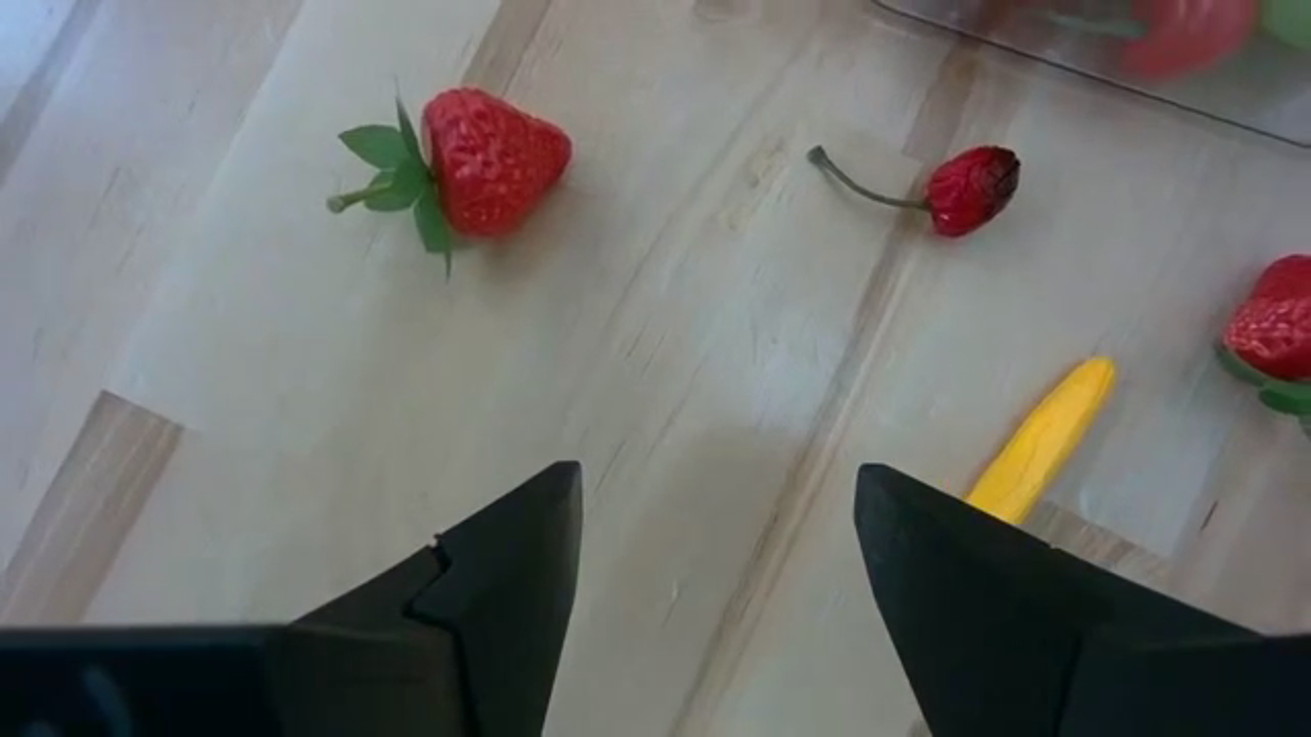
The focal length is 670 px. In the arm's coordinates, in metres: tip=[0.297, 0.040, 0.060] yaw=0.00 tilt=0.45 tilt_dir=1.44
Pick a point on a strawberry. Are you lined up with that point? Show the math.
Strawberry: at (498, 152)
Spot straight below the gripper: (688, 473)
Gap right in the image ≈ -0.043 m
Gap up in the image ≈ 0.069 m
Image right, in the arm's axes = (cos(yaw), sin(yaw)) = (cos(0.00), sin(0.00)) = (1.000, 0.000)
Image up, in the arm's axes = (-sin(yaw), cos(yaw)) = (0.000, 1.000)
Move = gap right * image right + gap up * image up = -0.043 * (1.000, 0.000) + 0.069 * (0.000, 1.000) = (-0.043, 0.069) m
New position = tip + move = (0.297, 0.040) + (-0.043, 0.069) = (0.254, 0.109) m
Length of the move = sqrt((-0.043)^2 + 0.069^2) = 0.081 m
Lined up (within 0.02 m)? 0.081 >= 0.02, so no
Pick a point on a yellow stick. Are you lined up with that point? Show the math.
Yellow stick: at (1021, 471)
Spot straight below the gripper: (688, 473)
Gap right in the image ≈ 0.081 m
Gap up in the image ≈ 0.000 m
Image right, in the arm's axes = (cos(yaw), sin(yaw)) = (cos(0.00), sin(0.00)) = (1.000, 0.000)
Image up, in the arm's axes = (-sin(yaw), cos(yaw)) = (0.000, 1.000)
Move = gap right * image right + gap up * image up = 0.081 * (1.000, 0.000) + 0.000 * (0.000, 1.000) = (0.081, 0.000) m
New position = tip + move = (0.297, 0.040) + (0.081, 0.000) = (0.378, 0.040) m
Length of the move = sqrt(0.081^2 + 0.000^2) = 0.081 m
Lined up (within 0.02 m)? 0.081 >= 0.02, so no
